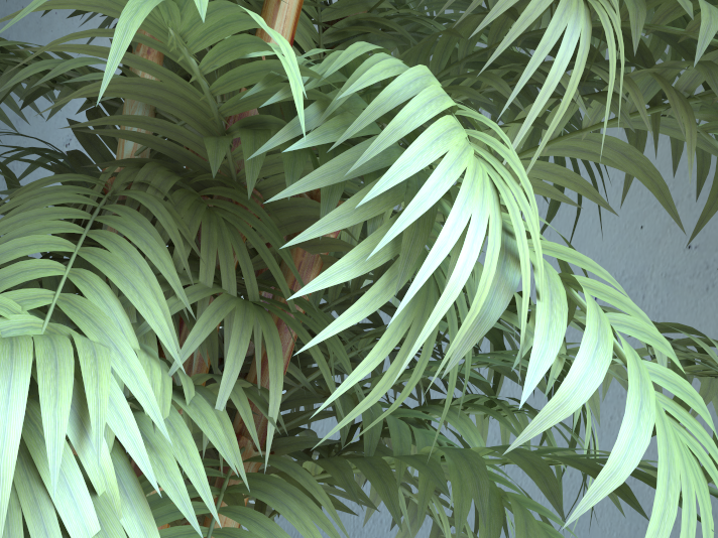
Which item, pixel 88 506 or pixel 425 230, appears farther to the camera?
pixel 425 230

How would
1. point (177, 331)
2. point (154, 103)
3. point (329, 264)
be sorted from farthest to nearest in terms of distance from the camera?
point (329, 264) > point (154, 103) > point (177, 331)

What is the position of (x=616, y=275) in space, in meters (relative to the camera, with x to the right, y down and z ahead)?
(0.45, 0.01, 1.58)

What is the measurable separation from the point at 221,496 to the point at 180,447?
117mm

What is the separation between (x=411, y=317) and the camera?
42cm

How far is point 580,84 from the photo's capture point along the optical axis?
601 mm

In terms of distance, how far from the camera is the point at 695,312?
1.52 m

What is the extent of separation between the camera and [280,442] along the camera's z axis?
0.63 meters

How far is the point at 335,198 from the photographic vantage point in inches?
17.1

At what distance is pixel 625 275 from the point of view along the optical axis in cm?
157

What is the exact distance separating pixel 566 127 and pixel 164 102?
0.39 m

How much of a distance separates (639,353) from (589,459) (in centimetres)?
19

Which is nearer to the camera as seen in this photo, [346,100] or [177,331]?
[346,100]

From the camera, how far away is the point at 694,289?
153cm

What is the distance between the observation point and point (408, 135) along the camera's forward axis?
53 cm

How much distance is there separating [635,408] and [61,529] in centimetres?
23

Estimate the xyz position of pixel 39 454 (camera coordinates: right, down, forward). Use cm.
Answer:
(-12, 7, 32)

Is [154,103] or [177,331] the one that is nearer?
[177,331]

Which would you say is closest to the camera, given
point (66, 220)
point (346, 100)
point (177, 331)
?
point (346, 100)

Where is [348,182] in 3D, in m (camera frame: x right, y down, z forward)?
(-0.01, -0.05, 0.52)

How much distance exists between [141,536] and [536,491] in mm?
1310

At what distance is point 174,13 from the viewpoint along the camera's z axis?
1.31 feet
